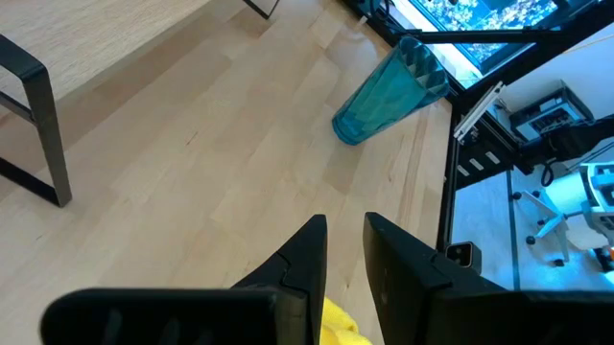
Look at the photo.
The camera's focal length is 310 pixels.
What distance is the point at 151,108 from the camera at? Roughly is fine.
34 centimetres

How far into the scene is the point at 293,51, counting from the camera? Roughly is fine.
51 centimetres

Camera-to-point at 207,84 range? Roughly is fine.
39 centimetres

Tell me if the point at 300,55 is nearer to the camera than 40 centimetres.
no

